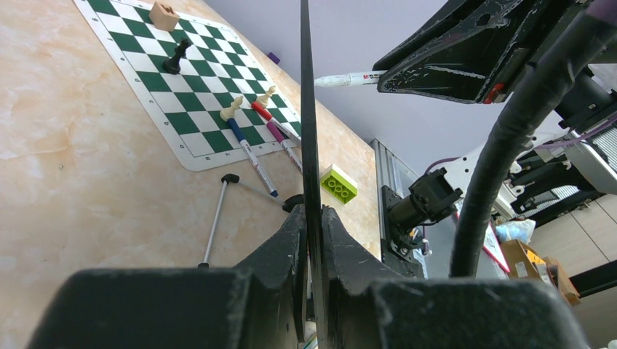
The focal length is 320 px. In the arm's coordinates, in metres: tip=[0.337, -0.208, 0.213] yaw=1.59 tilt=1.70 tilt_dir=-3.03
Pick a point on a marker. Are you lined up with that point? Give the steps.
Marker: pixel (354, 79)
Going straight down, the gripper lands at: (164, 347)
Offset right in the picture ≈ 0.019 m
Offset up in the picture ≈ 0.130 m
Picture right, in the arm's axes = (cos(yaw), sin(yaw)) = (cos(1.59), sin(1.59)) = (-0.019, 1.000)
Picture up, in the arm's axes = (-sin(yaw), cos(yaw)) = (-1.000, -0.019)
Move = offset right × picture right + offset up × picture up = 0.019 × (-0.019, 1.000) + 0.130 × (-1.000, -0.019) = (-0.130, 0.017) m
New position = tip + move = (0.337, -0.208) + (-0.130, 0.017) = (0.207, -0.191) m
Distance to move = √((-0.130)² + 0.017²) = 0.131 m
Lined up (within 0.02 m)? 0.131 ≥ 0.02, so no
